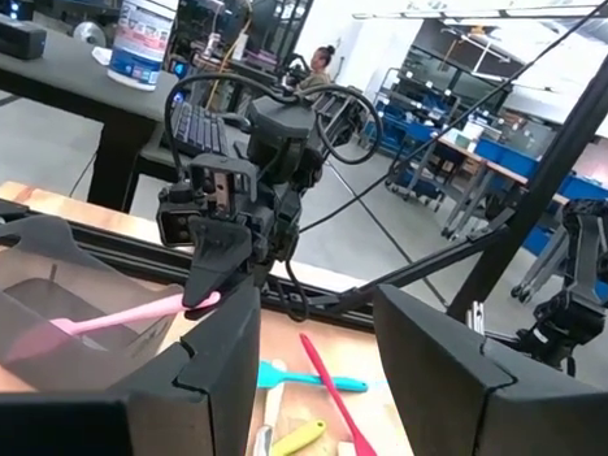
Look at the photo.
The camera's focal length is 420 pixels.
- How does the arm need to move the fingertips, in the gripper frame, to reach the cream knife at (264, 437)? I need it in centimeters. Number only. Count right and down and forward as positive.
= (-2.1, +26.8, +20.9)
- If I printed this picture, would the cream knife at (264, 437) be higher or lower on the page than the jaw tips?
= lower
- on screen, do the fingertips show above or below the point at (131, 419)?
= above
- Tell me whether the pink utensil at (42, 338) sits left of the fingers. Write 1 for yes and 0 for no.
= 1
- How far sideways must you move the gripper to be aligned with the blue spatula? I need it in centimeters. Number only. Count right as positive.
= -1.3
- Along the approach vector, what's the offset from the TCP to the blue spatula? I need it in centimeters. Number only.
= 28.9
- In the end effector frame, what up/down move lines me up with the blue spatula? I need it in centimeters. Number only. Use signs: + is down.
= +26.2
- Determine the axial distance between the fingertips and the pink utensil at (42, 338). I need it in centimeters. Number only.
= 18.4
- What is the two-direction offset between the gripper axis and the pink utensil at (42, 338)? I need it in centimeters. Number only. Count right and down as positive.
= (-19.5, +14.1)
